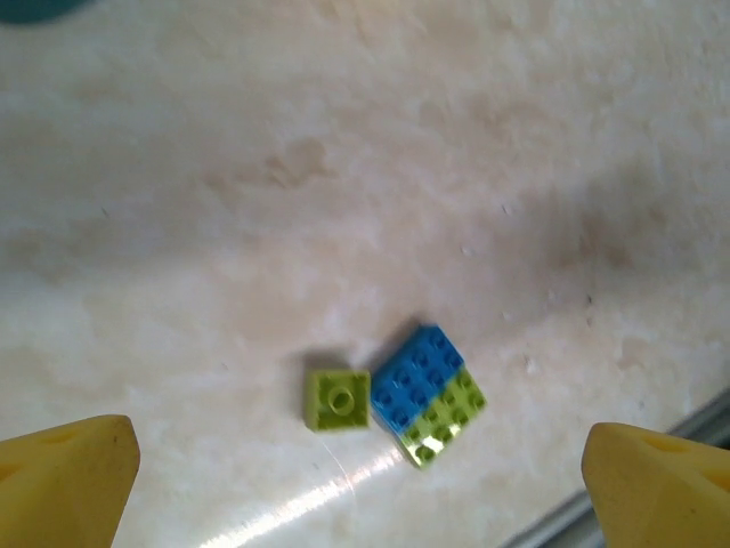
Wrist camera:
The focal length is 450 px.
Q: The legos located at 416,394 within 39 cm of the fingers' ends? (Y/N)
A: Y
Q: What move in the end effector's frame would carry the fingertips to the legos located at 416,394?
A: 3.3 cm to the right, then 10.3 cm down, then 13.5 cm forward
